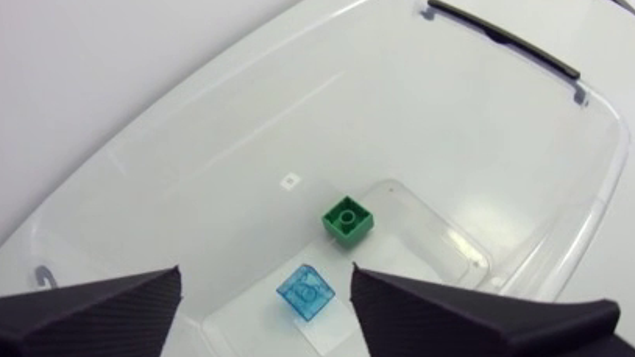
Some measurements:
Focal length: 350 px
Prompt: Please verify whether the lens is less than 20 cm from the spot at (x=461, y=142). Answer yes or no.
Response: no

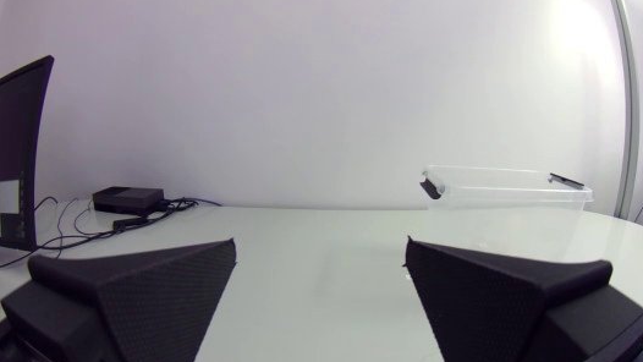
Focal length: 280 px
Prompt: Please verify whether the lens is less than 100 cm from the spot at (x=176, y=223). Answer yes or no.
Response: yes

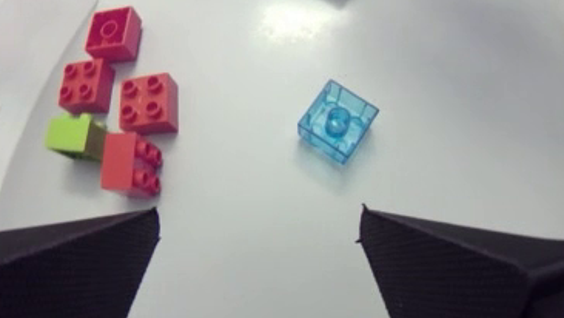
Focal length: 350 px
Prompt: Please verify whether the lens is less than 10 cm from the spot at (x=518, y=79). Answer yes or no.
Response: no

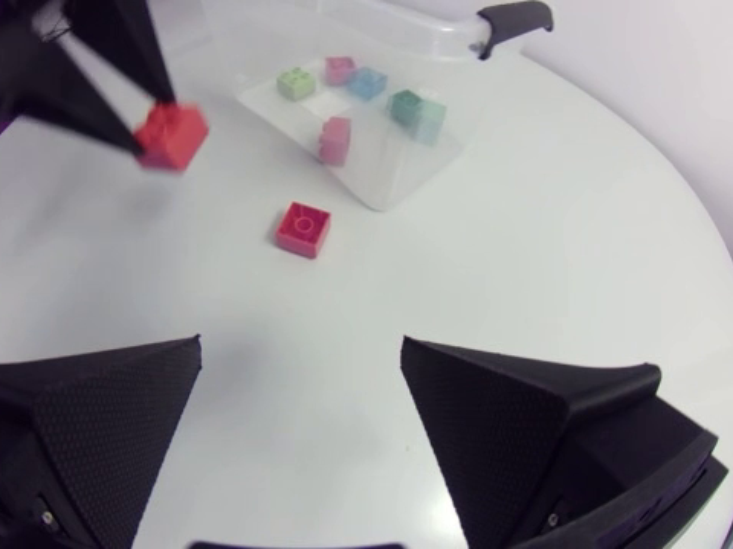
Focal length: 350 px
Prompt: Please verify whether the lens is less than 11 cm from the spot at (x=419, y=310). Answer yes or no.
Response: no

